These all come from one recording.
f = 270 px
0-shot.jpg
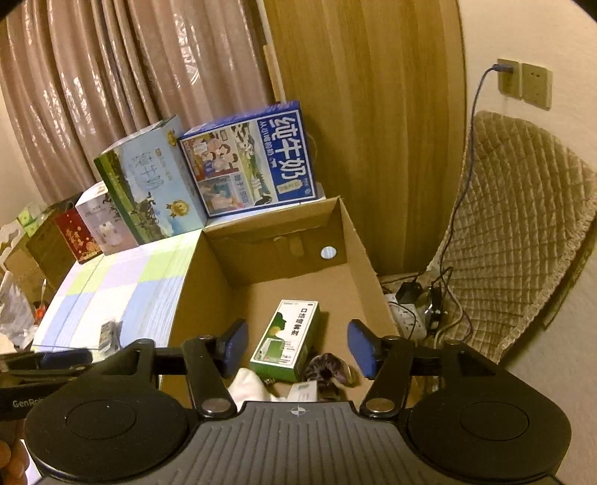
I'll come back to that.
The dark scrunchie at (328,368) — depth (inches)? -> About 11.9 in.
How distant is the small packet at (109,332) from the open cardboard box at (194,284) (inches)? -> About 10.1 in.
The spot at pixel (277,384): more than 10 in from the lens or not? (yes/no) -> Yes.
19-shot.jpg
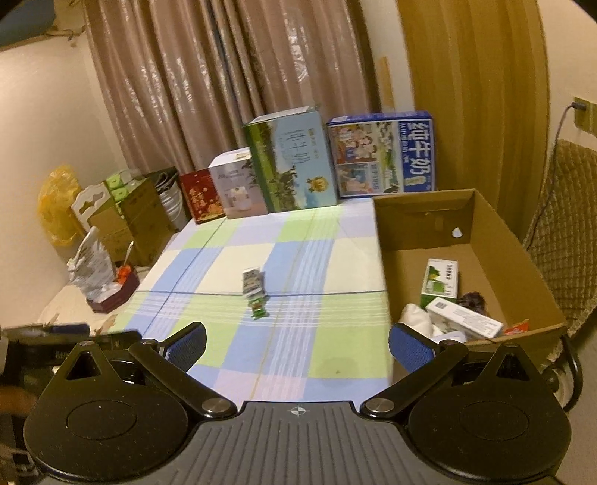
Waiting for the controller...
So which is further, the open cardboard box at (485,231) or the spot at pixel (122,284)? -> The spot at pixel (122,284).
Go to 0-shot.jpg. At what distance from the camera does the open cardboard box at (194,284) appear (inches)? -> About 13.6 in.
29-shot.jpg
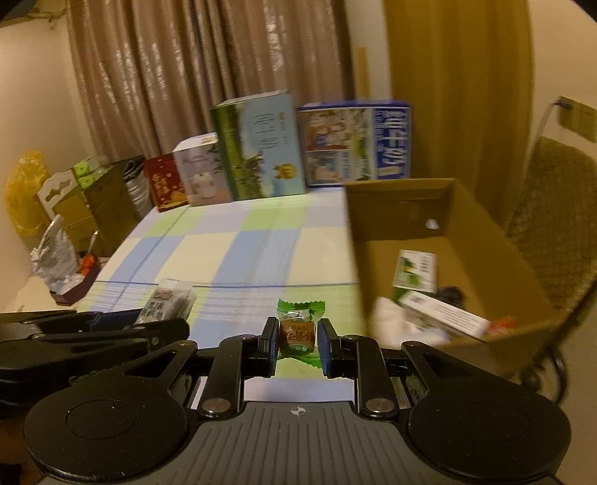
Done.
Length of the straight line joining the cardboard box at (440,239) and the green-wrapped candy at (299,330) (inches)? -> About 18.9 in.
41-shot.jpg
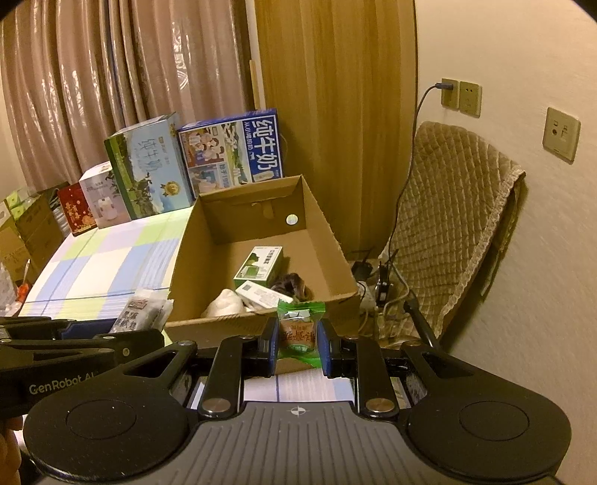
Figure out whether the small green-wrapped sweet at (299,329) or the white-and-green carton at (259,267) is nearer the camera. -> The small green-wrapped sweet.
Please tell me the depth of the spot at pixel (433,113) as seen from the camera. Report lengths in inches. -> About 28.3 in.
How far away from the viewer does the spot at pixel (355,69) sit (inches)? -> About 27.6 in.
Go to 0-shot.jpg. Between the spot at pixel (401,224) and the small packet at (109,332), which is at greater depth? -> The spot at pixel (401,224).
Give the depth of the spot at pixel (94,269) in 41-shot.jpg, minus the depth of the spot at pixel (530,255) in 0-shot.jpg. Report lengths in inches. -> 6.2 in.
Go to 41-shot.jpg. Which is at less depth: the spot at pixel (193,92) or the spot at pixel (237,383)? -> The spot at pixel (237,383).
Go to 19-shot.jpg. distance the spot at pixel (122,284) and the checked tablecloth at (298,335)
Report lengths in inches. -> About 40.6 in.
